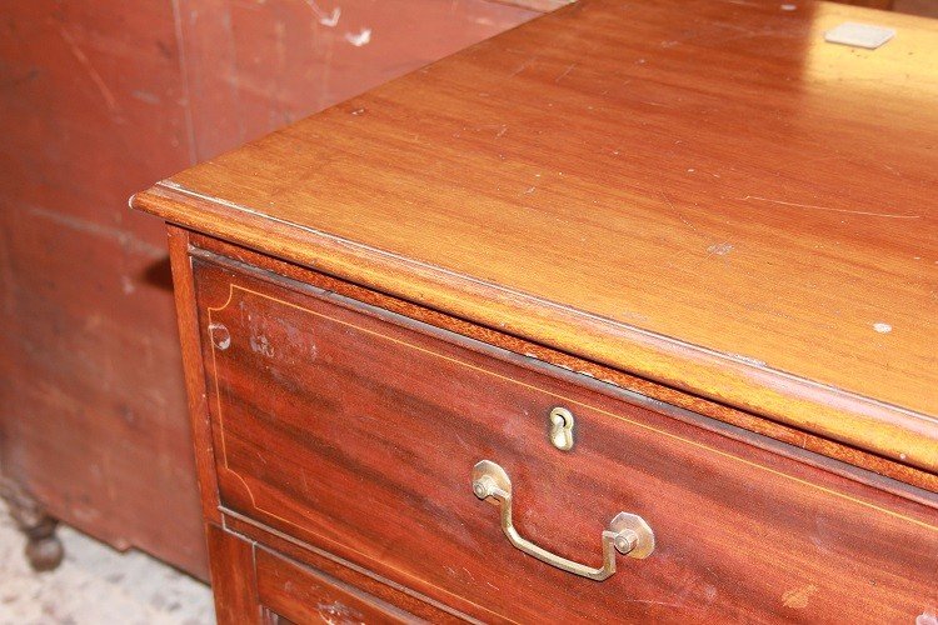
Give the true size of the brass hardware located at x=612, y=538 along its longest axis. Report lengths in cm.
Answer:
10.3
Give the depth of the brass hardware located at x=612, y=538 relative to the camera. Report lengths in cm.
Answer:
98.6
